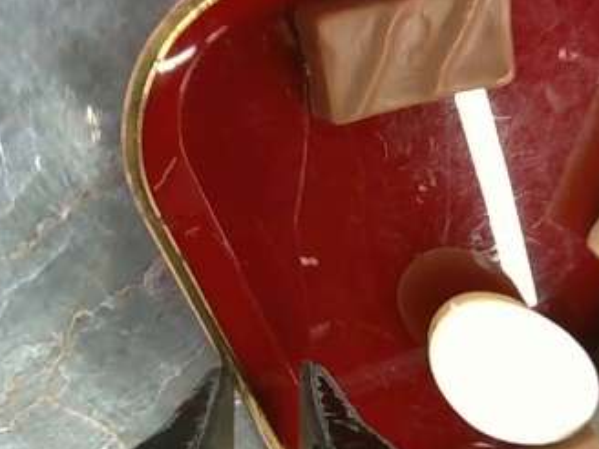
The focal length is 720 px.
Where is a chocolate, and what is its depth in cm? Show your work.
Position in the image: (399, 42)
Opposite edges: (309, 66), (509, 16)
Size in the image = sqrt((509 - 309)^2 + (66 - 16)^2) = 206 px
True size: about 3.4 cm
Distance = focal length * true size / size in the image = 720 * 3.4 / 206 = 11.9 cm
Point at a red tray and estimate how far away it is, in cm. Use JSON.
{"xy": [289, 219], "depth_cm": 14.5}
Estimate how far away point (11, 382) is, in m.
0.16
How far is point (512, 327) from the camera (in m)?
0.14
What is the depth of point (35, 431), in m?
0.16
